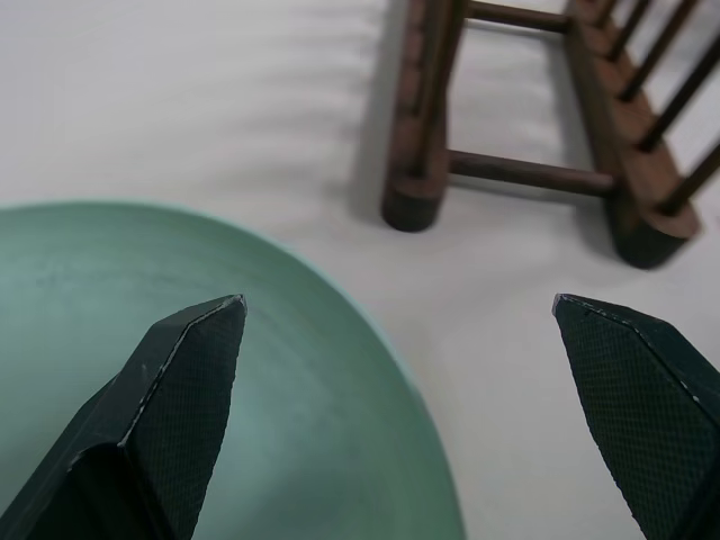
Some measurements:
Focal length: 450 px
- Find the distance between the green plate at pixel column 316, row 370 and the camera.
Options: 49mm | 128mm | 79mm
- 128mm
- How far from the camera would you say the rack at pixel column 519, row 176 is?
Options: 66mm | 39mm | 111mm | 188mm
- 188mm
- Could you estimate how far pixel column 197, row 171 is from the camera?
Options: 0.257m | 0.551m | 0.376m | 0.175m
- 0.175m
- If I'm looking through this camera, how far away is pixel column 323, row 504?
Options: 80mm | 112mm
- 112mm
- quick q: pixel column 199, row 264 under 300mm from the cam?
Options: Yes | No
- Yes
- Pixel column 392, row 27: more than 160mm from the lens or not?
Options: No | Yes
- Yes
